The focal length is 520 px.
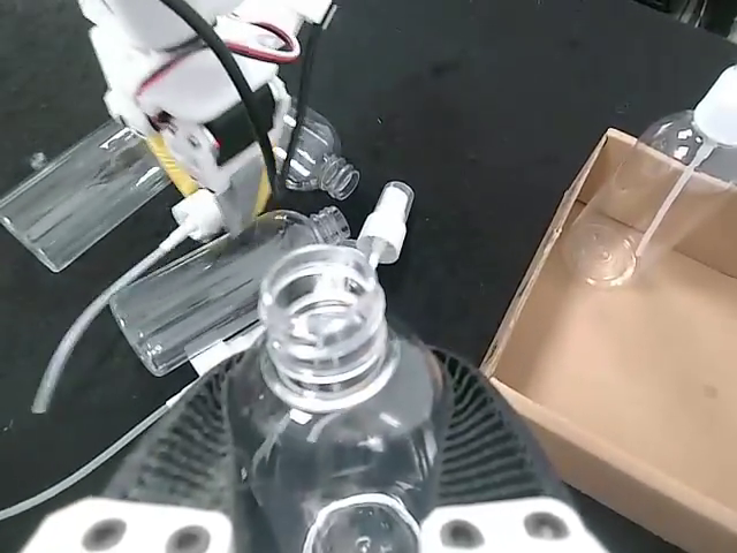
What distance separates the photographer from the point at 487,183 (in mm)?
305

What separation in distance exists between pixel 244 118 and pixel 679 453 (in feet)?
0.802

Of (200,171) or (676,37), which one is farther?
(676,37)

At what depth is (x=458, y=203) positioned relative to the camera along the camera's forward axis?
299 mm

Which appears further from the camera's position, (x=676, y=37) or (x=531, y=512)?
(x=676, y=37)

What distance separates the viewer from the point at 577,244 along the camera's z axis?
0.281m

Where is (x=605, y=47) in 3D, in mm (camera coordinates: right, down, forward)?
(162, -147, 349)

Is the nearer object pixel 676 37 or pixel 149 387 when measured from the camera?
pixel 149 387

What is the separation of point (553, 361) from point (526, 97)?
170 millimetres

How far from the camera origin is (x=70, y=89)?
319 millimetres

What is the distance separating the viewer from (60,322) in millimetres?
263

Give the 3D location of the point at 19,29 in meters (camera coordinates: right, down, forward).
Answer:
(-0.222, -0.155, 0.337)

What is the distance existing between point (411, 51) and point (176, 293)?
0.215 metres

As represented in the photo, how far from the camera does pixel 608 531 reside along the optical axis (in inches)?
9.20

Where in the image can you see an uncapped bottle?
(323, 323)

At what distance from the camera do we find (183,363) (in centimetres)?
25.8

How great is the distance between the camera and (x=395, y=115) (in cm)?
32.3

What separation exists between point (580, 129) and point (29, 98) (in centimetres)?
33.5
